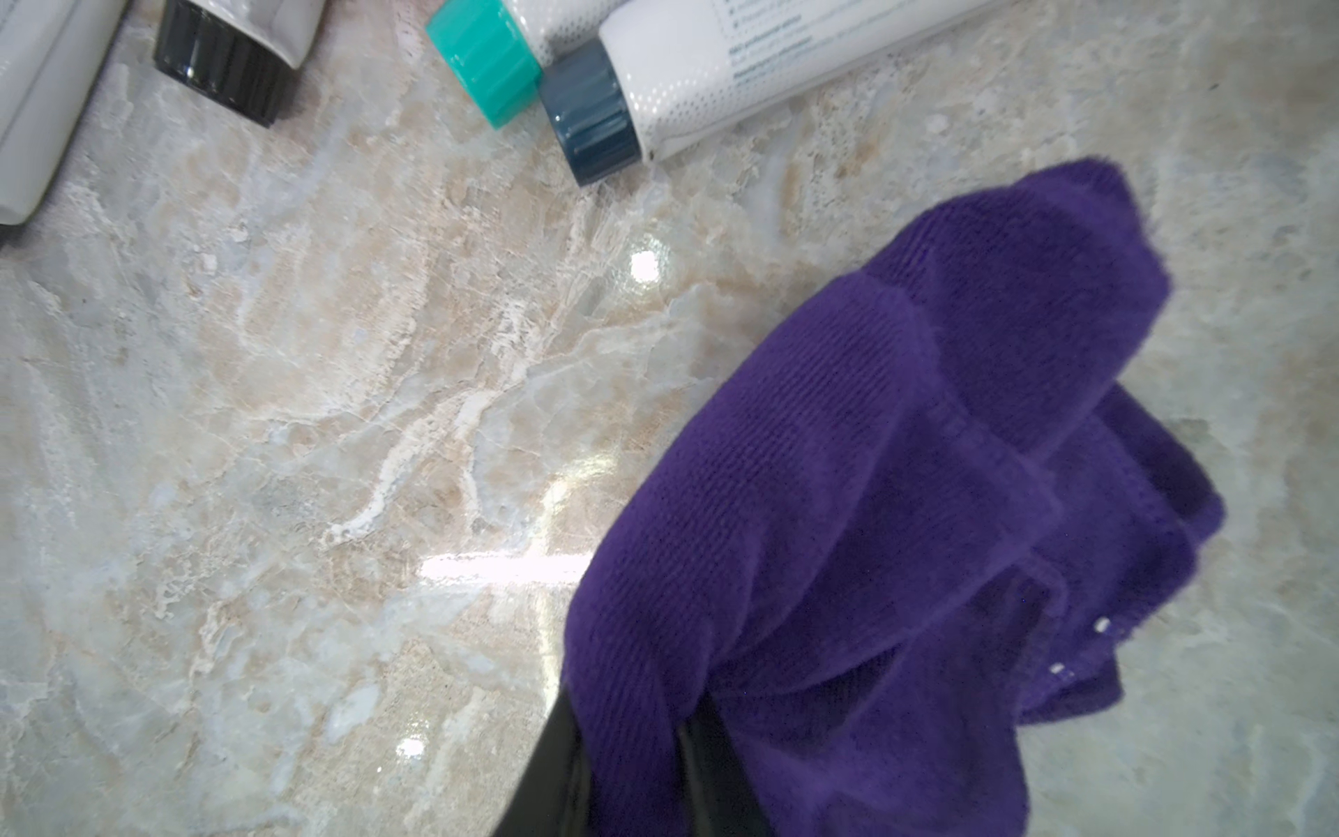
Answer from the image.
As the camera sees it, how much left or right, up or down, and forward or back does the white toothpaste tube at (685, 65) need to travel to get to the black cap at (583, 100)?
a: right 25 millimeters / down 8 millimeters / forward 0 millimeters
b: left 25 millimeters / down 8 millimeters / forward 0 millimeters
b
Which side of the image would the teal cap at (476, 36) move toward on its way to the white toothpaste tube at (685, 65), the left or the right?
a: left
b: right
b
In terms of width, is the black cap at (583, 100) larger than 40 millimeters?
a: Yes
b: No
b
